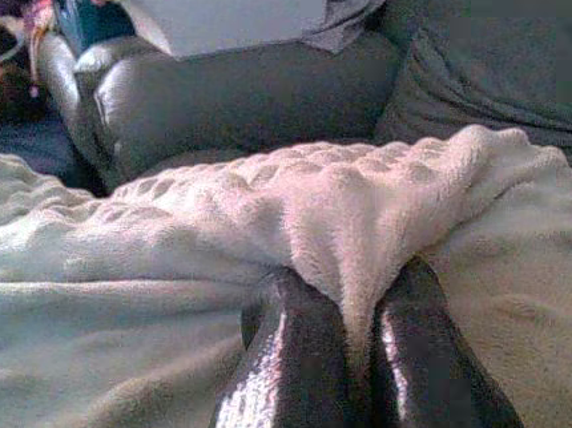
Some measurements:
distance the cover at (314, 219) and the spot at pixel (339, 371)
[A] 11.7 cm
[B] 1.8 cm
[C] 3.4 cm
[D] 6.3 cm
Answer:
[C] 3.4 cm
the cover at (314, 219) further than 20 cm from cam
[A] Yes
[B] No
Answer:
[B] No
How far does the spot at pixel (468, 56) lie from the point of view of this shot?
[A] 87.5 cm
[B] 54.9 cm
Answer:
[A] 87.5 cm
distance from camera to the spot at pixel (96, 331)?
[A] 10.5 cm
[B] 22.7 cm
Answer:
[A] 10.5 cm
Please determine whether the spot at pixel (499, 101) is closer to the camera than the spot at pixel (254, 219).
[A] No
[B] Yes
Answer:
[A] No
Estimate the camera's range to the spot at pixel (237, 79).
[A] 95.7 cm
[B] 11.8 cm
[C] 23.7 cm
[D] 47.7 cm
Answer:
[A] 95.7 cm
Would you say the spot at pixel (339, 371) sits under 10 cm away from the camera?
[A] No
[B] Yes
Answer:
[B] Yes
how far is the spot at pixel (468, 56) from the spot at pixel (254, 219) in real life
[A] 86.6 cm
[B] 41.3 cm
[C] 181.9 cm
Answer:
[A] 86.6 cm
